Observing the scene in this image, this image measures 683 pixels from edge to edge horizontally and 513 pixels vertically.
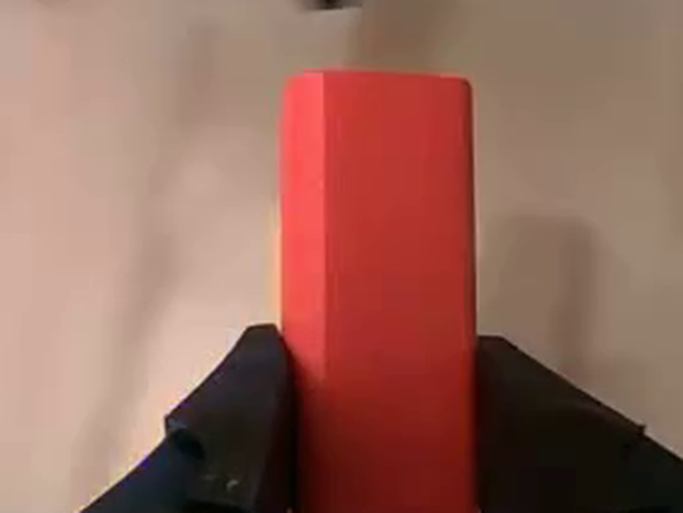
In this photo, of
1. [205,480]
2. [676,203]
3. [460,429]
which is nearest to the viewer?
[205,480]

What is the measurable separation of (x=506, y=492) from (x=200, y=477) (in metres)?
0.03

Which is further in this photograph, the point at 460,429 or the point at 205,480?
the point at 460,429

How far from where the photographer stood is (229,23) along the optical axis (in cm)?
25.2

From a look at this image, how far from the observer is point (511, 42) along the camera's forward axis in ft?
0.78

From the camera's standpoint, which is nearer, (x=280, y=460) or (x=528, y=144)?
(x=280, y=460)

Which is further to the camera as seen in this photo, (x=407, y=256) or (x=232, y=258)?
(x=232, y=258)

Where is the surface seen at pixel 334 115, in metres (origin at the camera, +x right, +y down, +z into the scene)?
(-0.001, -0.018, 0.099)

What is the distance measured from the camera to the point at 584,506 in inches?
2.60

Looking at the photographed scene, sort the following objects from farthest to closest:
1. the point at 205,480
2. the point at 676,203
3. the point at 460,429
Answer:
the point at 676,203 → the point at 460,429 → the point at 205,480

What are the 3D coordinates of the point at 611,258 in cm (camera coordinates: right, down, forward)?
(7.4, 0.1, 22.1)

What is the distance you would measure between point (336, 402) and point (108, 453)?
158 mm

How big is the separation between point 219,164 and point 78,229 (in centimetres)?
5.0

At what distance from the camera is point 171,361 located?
23.3cm

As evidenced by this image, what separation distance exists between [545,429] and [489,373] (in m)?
0.02

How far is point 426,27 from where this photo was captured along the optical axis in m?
0.24

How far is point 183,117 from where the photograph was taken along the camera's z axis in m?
0.25

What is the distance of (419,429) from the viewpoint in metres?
0.09

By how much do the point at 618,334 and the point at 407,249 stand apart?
0.14m

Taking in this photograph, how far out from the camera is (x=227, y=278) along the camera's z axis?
0.772 ft

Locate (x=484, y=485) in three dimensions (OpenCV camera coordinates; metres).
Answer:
(0.016, 0.026, 0.091)

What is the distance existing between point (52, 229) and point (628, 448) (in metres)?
0.21

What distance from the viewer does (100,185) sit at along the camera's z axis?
24.7 cm
